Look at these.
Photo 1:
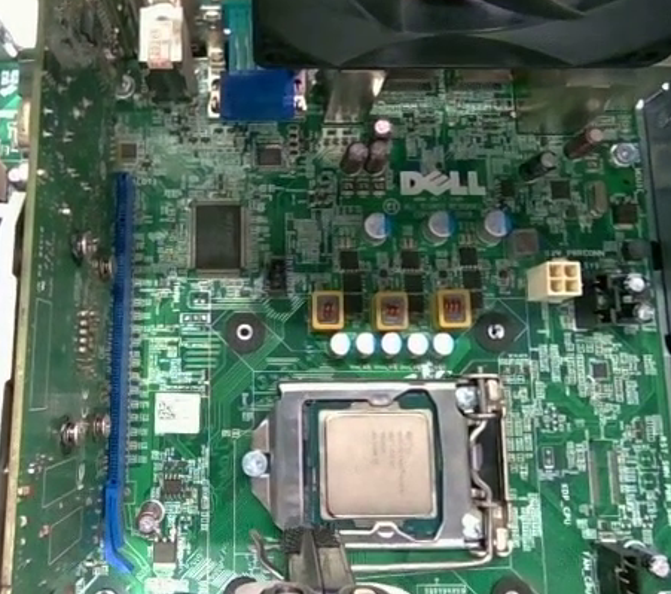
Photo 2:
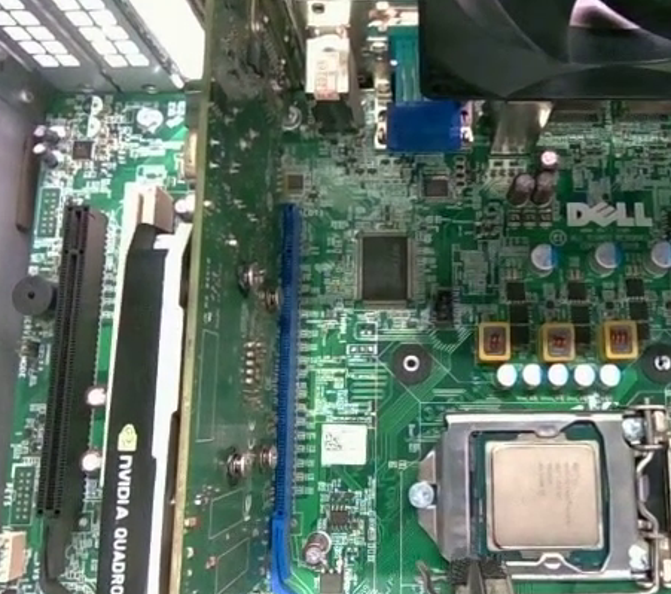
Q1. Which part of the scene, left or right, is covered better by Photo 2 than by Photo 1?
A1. Left

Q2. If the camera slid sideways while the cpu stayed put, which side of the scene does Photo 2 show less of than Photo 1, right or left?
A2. Right

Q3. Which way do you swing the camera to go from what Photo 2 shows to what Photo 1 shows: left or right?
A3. Right

